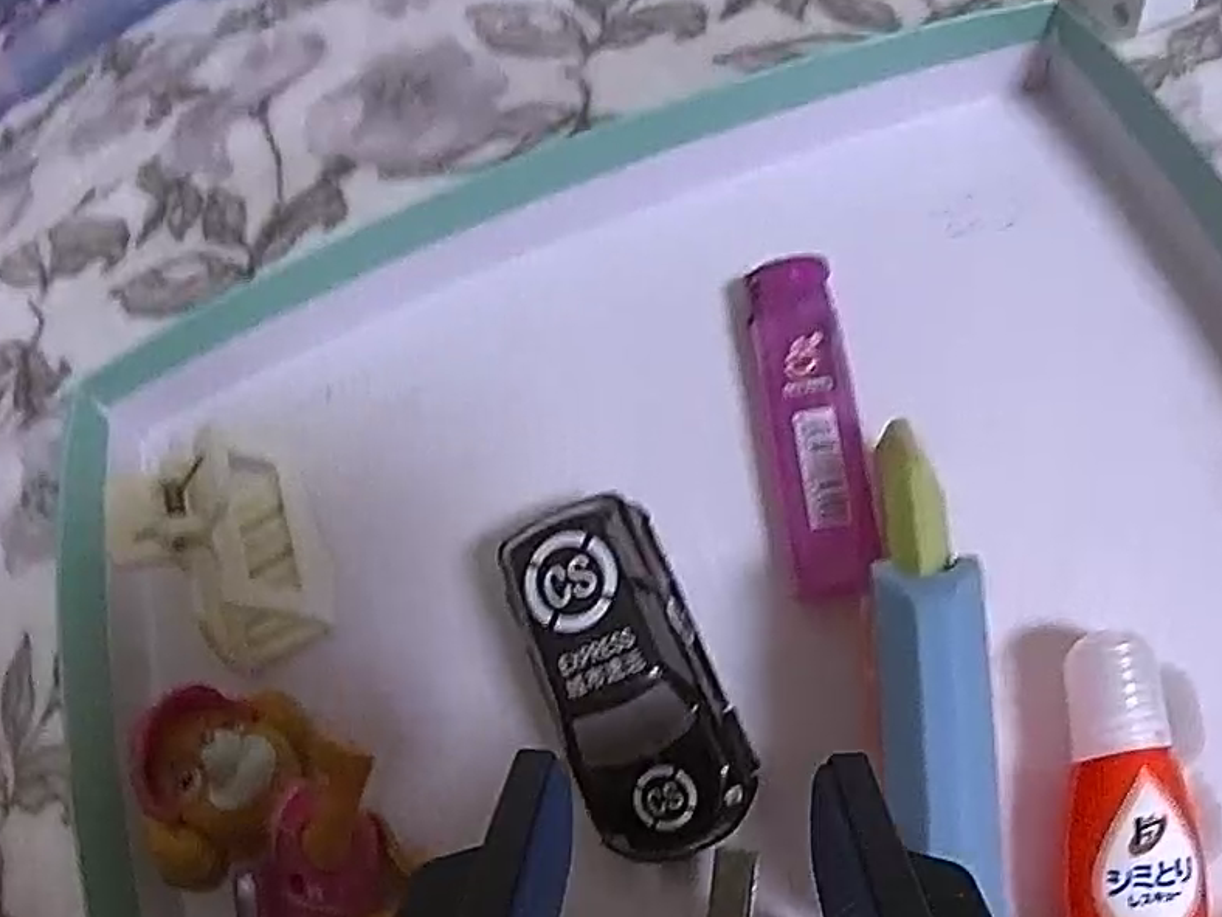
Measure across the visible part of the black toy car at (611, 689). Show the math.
Actual span: about 3.0 cm
Opposite edges: (553, 716), (704, 647)
Span in the image = sqrt((704 - 553)^2 + (716 - 647)^2) = 166 px
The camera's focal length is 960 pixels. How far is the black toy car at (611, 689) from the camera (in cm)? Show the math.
Depth = focal length * actual span / span in the image = 960 * 3.0 / 166 = 17.3 cm
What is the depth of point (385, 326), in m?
0.237
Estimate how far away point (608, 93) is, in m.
0.257
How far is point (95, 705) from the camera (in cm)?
19.3
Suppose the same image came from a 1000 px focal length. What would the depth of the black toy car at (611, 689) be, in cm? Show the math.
Depth = focal length * actual span / span in the image = 1000 * 3.0 / 166 = 18.1 cm
